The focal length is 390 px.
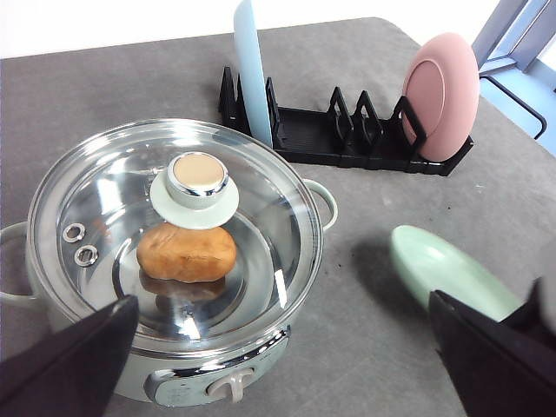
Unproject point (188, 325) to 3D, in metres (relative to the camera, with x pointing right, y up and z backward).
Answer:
(-0.101, -0.118, -0.398)

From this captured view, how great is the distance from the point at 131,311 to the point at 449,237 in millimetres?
590

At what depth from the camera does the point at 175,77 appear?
2.239 feet

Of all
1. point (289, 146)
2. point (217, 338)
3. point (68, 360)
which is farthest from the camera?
point (289, 146)

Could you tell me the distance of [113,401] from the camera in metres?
0.36

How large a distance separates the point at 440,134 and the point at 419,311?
0.27 metres

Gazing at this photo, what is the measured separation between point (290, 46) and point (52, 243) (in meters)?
0.69

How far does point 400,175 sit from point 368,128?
0.10 m

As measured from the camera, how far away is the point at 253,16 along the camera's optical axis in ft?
1.58

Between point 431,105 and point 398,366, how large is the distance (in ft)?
1.27

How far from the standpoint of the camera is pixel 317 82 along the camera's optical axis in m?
0.79

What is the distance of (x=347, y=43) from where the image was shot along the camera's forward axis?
0.93 meters

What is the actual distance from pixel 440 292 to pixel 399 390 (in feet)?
1.28

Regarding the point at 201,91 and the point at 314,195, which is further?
the point at 201,91

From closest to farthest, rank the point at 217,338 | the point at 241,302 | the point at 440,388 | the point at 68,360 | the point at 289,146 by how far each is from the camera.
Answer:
the point at 68,360 → the point at 217,338 → the point at 241,302 → the point at 440,388 → the point at 289,146

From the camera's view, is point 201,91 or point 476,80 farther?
point 201,91

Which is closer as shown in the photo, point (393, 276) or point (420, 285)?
point (420, 285)

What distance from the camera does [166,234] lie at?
37.2cm

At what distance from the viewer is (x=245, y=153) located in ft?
1.39

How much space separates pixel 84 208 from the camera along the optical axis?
1.165 ft

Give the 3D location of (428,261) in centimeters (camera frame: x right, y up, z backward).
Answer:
(17.6, -6.7, -49.9)

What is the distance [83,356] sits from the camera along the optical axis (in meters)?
0.08

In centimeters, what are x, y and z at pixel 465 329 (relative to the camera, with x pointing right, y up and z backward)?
(4.1, -2.8, -9.2)
